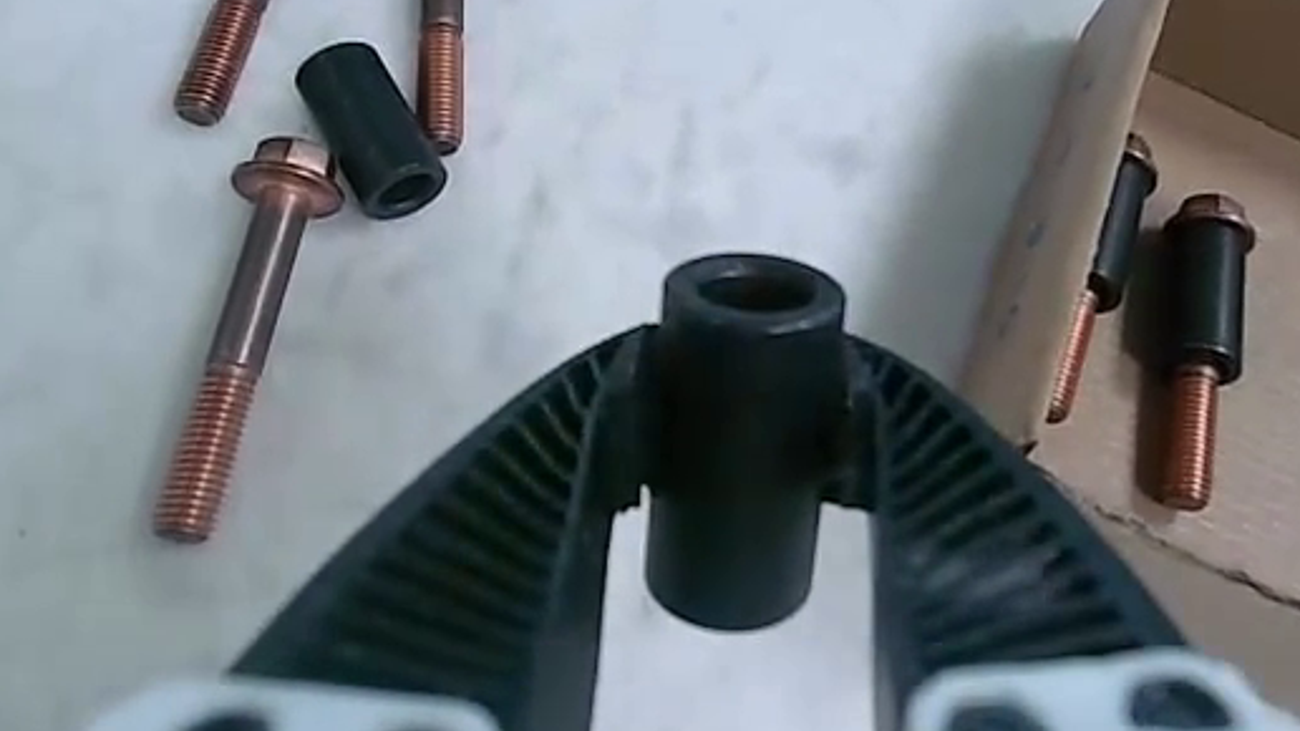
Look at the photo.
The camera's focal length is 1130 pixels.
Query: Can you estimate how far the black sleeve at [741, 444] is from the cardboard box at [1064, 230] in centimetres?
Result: About 12.5 centimetres.
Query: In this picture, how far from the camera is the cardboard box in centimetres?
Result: I'd estimate 22.9 centimetres.
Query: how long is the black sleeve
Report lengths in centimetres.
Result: Roughly 4.2 centimetres.
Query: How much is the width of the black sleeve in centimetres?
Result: 2.2 centimetres or so.
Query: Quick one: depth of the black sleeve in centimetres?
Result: Somewhere near 12.1 centimetres.
